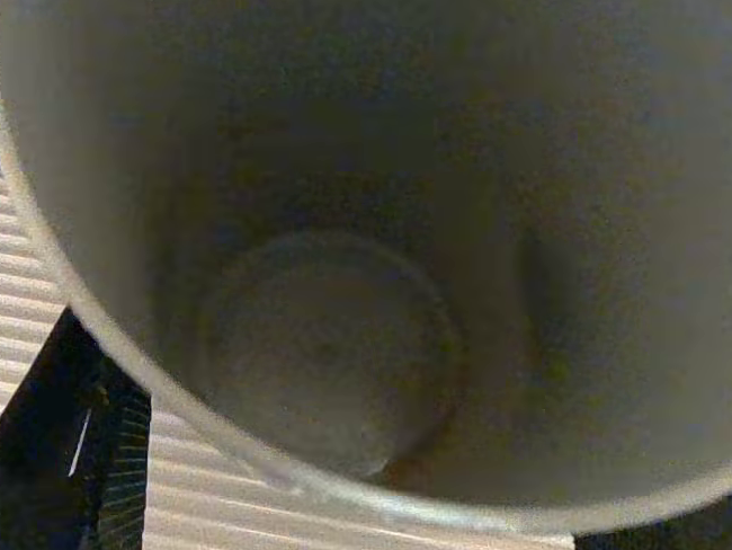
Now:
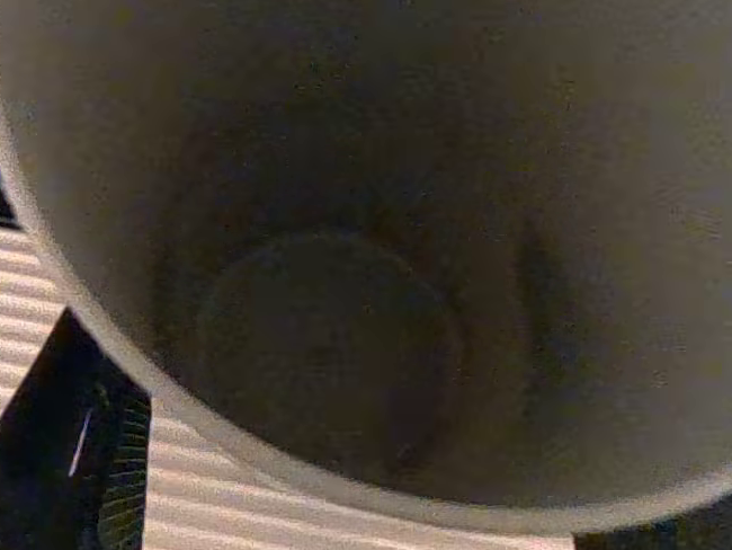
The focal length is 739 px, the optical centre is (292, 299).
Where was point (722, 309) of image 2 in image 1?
[650, 142]
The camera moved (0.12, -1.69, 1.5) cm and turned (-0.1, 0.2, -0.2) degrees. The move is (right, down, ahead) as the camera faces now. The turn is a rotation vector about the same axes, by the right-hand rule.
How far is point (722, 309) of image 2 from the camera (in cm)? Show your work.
In image 1: (650, 142)
Lens distortion: small
Corrected for the turn = (650, 142) rotated by (0.1, -0.2, 0.2) degrees = (647, 142)
Disparity in y = 142 - 309 = -167 px
Pixels from centre = 142 - 299 = -157 px
Depth = (focal length · move down - pixels from centre · move ahead) / disparity = (739 · (-1.69) - (-157) · 1.5) / (-167) = (-1248.91 - (-235.5)) / (-167) = -1013.41 / (-167) = 6.1 cm
